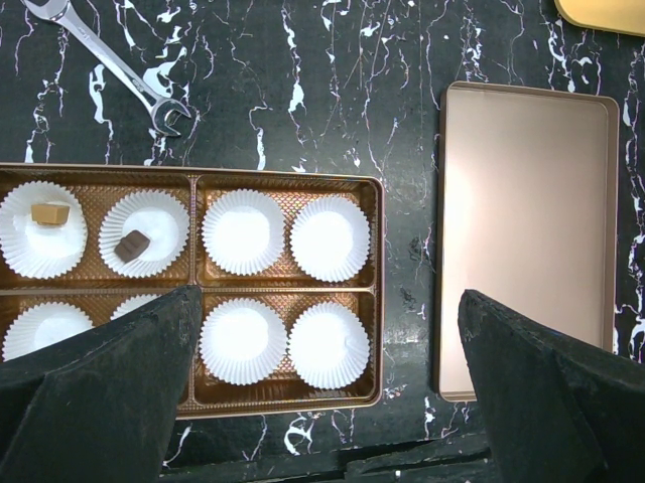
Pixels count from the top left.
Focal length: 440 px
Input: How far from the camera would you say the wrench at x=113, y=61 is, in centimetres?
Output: 39.2
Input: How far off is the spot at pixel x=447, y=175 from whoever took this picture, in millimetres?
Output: 435
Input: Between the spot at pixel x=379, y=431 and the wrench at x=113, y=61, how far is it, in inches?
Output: 16.8
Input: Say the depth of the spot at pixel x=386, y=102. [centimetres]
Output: 43.3
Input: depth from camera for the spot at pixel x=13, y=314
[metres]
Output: 0.356
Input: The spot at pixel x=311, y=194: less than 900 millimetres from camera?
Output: Yes.
